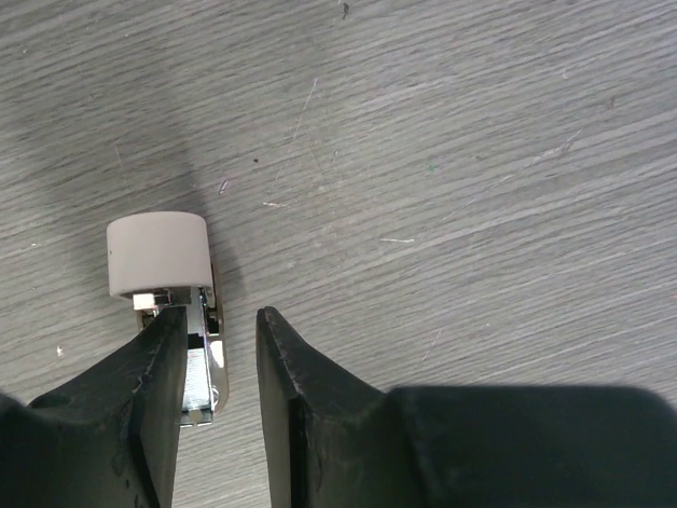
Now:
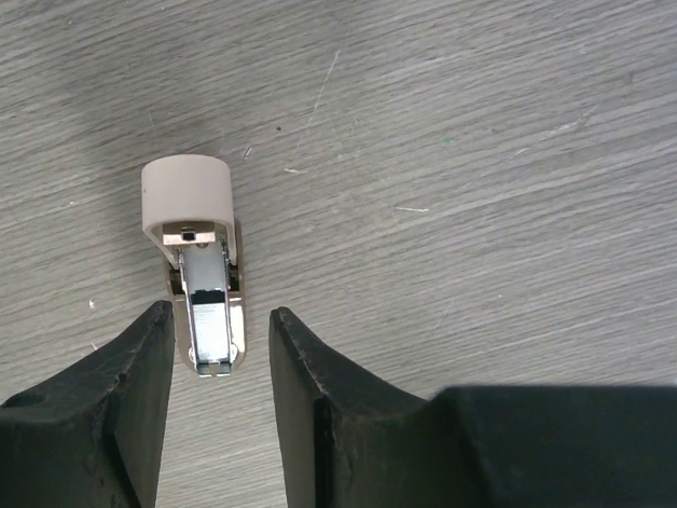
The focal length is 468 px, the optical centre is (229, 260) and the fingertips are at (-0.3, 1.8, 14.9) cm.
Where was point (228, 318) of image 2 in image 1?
[207, 365]
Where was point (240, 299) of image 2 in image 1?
[221, 341]
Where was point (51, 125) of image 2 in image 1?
[7, 162]
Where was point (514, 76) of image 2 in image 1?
[497, 101]
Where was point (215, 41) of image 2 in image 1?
[184, 69]
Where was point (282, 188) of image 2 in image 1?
[262, 222]
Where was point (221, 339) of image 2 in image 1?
[202, 386]
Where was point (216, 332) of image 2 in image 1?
[195, 380]
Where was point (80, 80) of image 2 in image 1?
[38, 113]
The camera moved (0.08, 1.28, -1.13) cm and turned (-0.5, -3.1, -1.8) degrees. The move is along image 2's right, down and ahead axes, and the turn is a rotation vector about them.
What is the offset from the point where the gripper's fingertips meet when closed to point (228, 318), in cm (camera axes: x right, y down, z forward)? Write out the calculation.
Same point in image 1: (207, 365)
Lens distortion: small
Corrected for the turn = (207, 365) rotated by (0.5, 3.1, 1.8) degrees = (229, 360)
Parallax in y = 360 - 318 = 42 px
Pixels from centre = 360 - 260 = 100 px
Depth = (focal length · move down - pixels from centre · move ahead) / parallax = (468 · 1.28 - 100 · (-1.13)) / 42 = (599.04 - (-113)) / 42 = 712.04 / 42 = 17.0 cm
Right of the camera = (x - centre x) · depth / focal length = (228 - 229) · 17.0 / 468 = 0.0 cm
Down from the camera = (y - centre y) · depth / focal length = (318 - 260) · 17.0 / 468 = 2.1 cm
Offset = (right, down, depth) - fingertips = (0.0, 2.1, 17.0) - (-0.3, 1.8, 14.9) = (0.3, 0.3, 2.1) cm
Between the fingers? maybe
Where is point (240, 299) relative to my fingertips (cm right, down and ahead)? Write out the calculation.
Same point in image 1: (221, 341)
Lens distortion: small
Corrected for the turn = (221, 341) rotated by (0.5, 3.1, 1.8) degrees = (244, 337)
Parallax in y = 337 - 299 = 38 px
Pixels from centre = 337 - 260 = 77 px
Depth = (focal length · move down - pixels from centre · move ahead) / parallax = (468 · 1.28 - 77 · (-1.13)) / 38 = (599.04 - (-87.01)) / 38 = 686.05 / 38 = 18.1 cm
Right of the camera = (x - centre x) · depth / focal length = (240 - 229) · 18.1 / 468 = 0.4 cm
Down from the camera = (y - centre y) · depth / focal length = (299 - 260) · 18.1 / 468 = 1.5 cm
Offset = (right, down, depth) - fingertips = (0.4, 1.5, 18.1) - (-0.3, 1.8, 14.9) = (0.7, -0.3, 3.2) cm
Between the fingers? no
